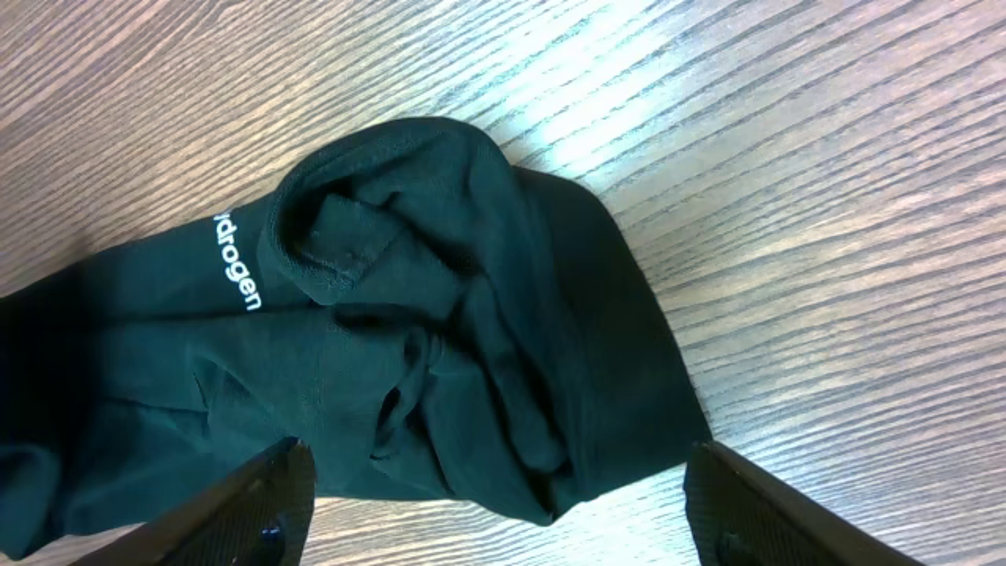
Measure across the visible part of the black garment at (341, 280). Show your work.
True span ~ 17.7 cm
Edges: (333, 143), (354, 496)
Apparent span = sqrt((354 - 333)**2 + (496 - 143)**2) = 354 px
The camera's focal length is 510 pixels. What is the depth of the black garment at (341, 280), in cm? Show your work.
Depth = focal length * true span / apparent span = 510 * 17.7 / 354 = 25.5 cm
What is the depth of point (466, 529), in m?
0.275
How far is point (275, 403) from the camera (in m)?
0.249
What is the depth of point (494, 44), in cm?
22.4
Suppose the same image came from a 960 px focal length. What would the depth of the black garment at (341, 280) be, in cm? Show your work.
Depth = focal length * true span / apparent span = 960 * 17.7 / 354 = 48.0 cm
